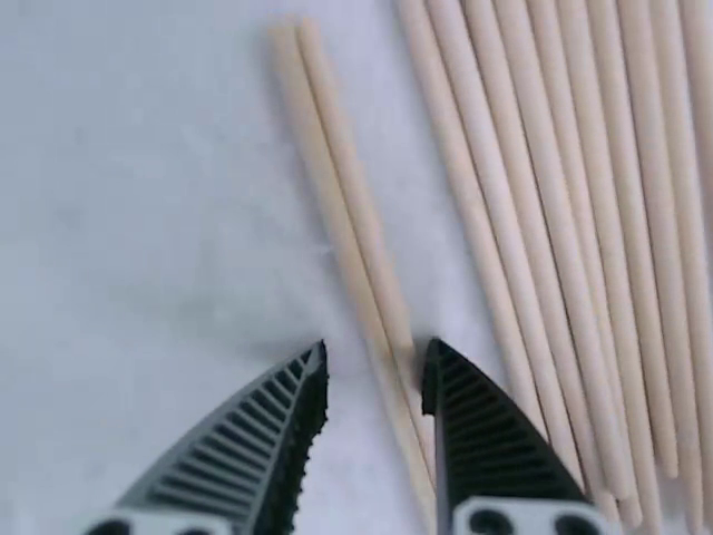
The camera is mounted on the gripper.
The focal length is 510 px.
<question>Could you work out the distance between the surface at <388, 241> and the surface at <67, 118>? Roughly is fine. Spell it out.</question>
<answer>eight centimetres</answer>
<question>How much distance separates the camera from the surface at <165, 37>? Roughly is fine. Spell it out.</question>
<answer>eleven centimetres</answer>
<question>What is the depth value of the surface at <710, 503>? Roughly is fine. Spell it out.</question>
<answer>seventeen centimetres</answer>
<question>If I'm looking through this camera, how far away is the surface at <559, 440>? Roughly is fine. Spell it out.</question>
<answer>sixteen centimetres</answer>
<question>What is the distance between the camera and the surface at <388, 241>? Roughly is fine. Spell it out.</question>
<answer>fourteen centimetres</answer>
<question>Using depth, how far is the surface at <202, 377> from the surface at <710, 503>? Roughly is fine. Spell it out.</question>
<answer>eighteen centimetres</answer>
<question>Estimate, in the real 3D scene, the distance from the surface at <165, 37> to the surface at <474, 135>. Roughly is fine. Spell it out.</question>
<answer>eight centimetres</answer>
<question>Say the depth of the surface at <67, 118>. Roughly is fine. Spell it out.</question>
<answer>twelve centimetres</answer>
